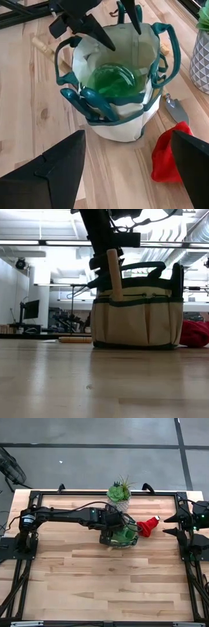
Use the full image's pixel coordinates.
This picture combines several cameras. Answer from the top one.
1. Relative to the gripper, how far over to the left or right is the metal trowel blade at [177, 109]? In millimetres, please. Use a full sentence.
The side-to-side move that centers the gripper on the metal trowel blade at [177, 109] is 120 mm right.
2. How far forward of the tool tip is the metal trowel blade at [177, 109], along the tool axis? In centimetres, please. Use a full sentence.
In the gripper's forward direction, the gap from the tips to the metal trowel blade at [177, 109] measures 26.6 cm.
